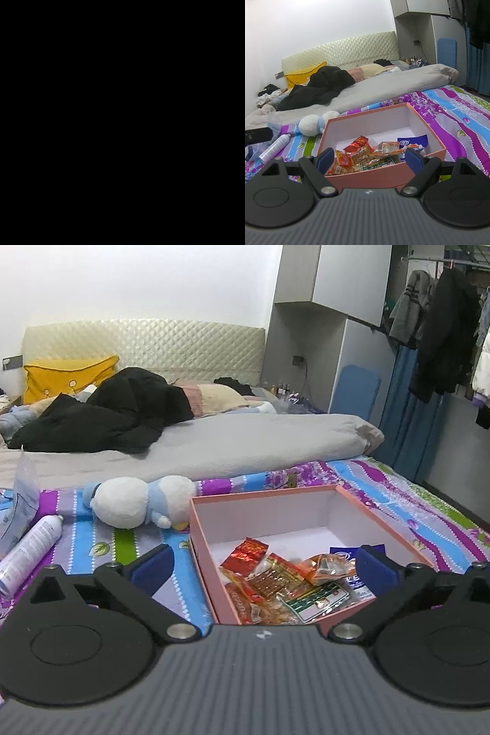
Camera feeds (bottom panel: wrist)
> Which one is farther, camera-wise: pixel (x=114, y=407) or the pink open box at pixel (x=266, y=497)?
Pixel (x=114, y=407)
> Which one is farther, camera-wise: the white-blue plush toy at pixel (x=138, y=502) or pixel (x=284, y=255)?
Pixel (x=284, y=255)
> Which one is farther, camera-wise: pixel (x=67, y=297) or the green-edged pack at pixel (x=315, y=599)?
Pixel (x=67, y=297)
